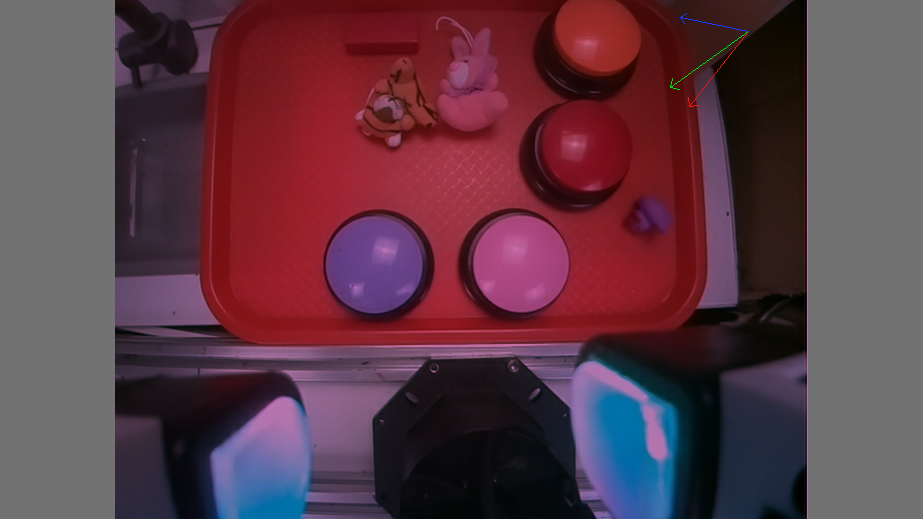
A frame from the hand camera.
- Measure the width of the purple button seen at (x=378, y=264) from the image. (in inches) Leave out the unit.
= 3.1
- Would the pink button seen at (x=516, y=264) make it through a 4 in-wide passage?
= Yep.
